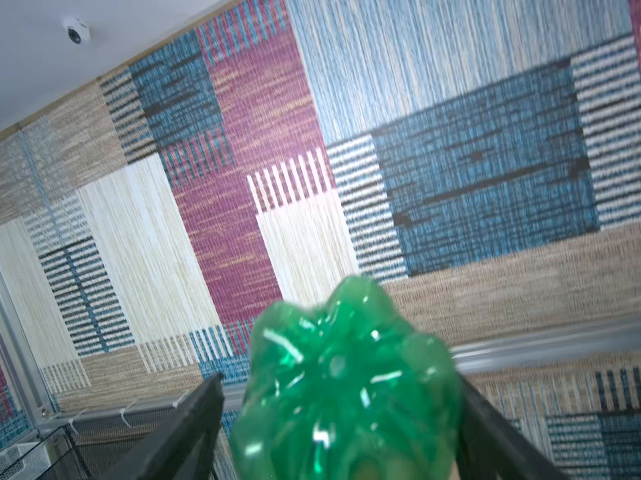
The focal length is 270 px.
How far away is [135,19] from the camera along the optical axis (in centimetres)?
41.0

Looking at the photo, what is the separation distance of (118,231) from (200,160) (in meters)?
0.22

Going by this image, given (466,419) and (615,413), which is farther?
(615,413)

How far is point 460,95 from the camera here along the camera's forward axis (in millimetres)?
351

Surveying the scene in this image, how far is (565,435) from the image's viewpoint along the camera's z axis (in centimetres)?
39.7

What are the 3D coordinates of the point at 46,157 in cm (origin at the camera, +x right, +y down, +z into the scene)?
(-51.3, -14.5, 52.8)

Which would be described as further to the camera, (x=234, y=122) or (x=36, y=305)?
(x=36, y=305)

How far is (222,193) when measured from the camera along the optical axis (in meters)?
0.45

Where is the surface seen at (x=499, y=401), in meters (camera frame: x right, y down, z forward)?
(0.284, 0.239, 0.415)

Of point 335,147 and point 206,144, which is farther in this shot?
point 206,144

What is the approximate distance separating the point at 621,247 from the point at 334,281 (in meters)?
0.39

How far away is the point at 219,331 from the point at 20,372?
0.50m

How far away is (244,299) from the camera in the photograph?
484 millimetres

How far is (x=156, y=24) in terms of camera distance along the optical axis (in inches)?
16.38

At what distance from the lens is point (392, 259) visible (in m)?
0.41

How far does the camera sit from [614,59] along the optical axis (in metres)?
0.31

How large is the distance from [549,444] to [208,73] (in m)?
0.76

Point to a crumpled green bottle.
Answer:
(347, 374)
